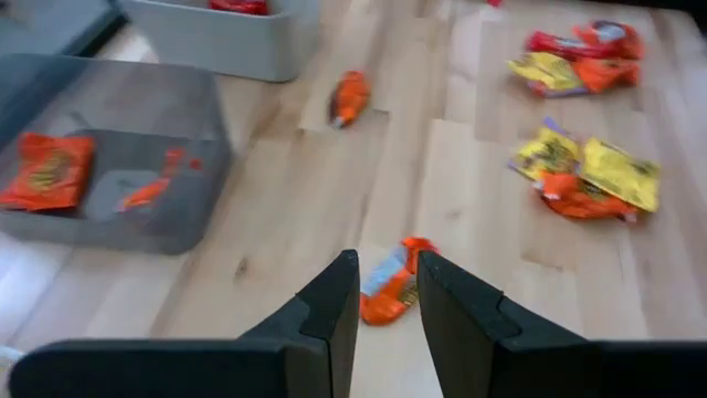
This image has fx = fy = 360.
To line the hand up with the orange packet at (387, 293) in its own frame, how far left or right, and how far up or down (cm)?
Right: 1.1 centimeters / down: 9.4 centimeters.
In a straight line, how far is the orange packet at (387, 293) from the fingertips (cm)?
Approximately 15.6 centimeters.
